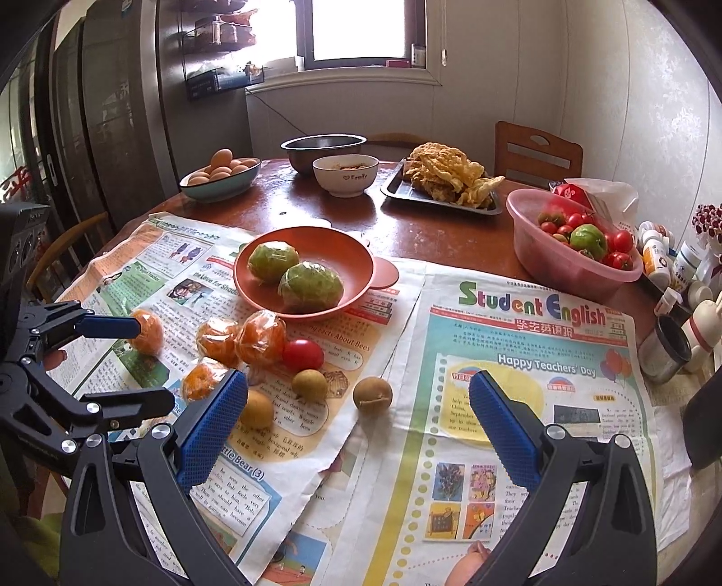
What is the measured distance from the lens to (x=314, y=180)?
53.4 cm

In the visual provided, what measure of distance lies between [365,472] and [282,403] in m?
0.08

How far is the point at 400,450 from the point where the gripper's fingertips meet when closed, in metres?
0.07

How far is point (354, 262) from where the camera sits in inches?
11.38

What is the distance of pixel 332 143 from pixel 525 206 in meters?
0.47

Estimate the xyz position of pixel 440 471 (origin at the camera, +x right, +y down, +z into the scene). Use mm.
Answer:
(53, 111, 146)

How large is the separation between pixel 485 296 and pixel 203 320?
0.28m

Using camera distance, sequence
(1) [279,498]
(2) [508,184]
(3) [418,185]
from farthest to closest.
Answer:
(2) [508,184] → (3) [418,185] → (1) [279,498]

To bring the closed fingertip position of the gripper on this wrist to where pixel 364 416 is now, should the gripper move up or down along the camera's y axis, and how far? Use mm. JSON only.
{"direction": "down", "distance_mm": 45}

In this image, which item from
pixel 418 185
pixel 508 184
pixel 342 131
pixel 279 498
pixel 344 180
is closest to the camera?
pixel 279 498

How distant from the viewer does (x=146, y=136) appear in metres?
0.58

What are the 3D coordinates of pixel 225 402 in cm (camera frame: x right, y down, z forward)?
(-5.0, 4.0, 9.1)

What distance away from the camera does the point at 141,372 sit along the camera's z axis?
0.637 ft

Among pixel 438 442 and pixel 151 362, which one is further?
pixel 151 362

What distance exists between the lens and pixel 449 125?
1.02 meters

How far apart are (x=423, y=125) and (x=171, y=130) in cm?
103.2

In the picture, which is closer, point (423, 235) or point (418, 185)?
point (423, 235)

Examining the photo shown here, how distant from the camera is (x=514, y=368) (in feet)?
0.66

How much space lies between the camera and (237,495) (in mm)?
130

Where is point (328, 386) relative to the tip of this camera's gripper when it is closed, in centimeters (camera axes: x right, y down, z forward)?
(-2.3, 2.9, 6.8)

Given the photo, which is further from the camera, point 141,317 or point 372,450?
point 141,317

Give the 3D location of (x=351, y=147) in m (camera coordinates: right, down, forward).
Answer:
(-0.013, -0.301, 0.497)

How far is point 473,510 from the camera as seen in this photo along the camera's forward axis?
0.404ft

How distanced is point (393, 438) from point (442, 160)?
0.42 meters

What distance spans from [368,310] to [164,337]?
20.8 centimetres

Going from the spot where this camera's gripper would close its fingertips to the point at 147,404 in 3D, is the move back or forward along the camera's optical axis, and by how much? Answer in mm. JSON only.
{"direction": "back", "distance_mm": 25}

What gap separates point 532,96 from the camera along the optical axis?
2.702 ft
